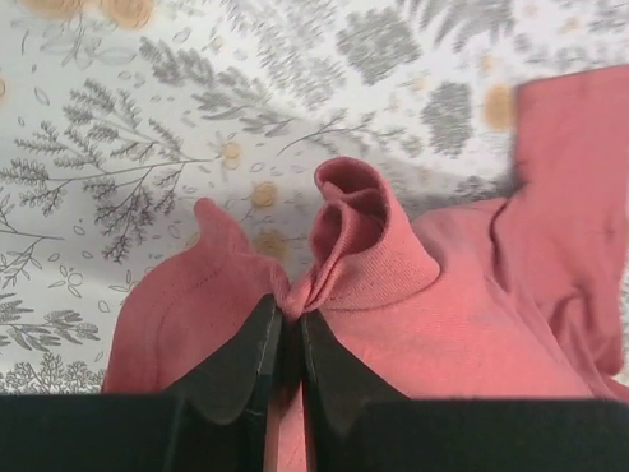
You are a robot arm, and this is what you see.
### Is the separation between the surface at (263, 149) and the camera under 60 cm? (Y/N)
Y.

